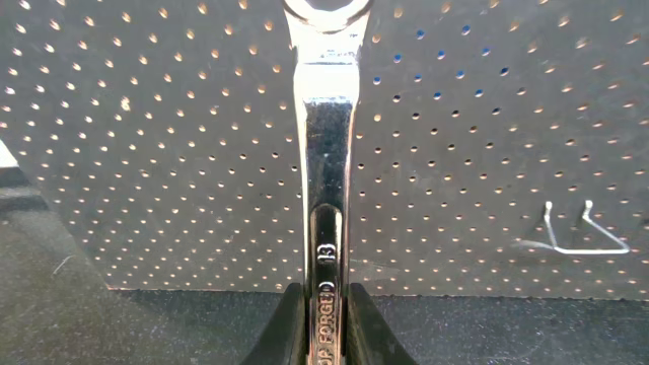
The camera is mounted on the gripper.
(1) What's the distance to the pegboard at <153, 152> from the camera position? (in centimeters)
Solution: 27 cm
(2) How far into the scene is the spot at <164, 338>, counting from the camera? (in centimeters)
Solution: 34 cm
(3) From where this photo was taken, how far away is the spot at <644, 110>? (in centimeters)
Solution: 21 cm
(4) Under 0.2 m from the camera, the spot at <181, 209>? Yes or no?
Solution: no
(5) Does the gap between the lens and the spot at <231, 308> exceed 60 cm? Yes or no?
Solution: no
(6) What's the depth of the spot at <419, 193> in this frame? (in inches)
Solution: 10 in
